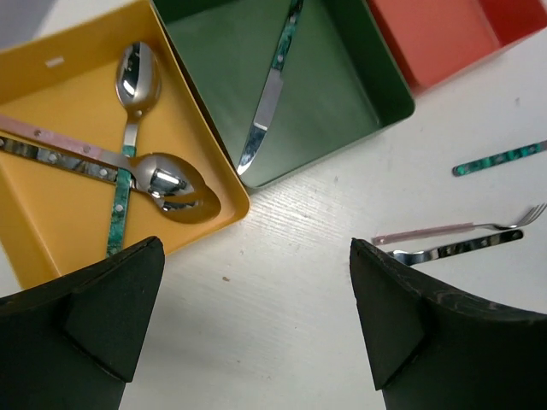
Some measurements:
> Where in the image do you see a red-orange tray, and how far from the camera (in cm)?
column 436, row 34, 39 centimeters
